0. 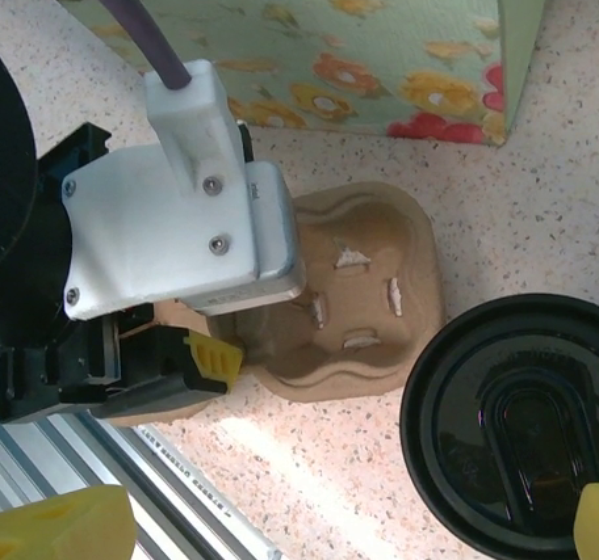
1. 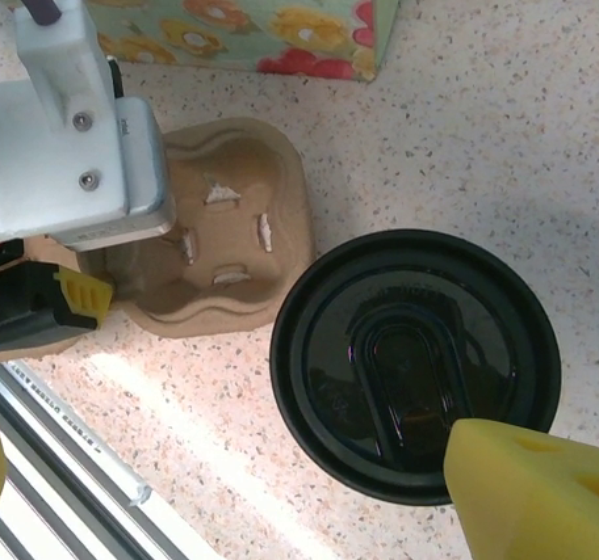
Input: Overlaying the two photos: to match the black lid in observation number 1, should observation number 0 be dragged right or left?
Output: Left.
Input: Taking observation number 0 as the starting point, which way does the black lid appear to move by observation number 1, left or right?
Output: Left.
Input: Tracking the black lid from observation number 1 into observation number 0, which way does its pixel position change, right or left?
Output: Right.
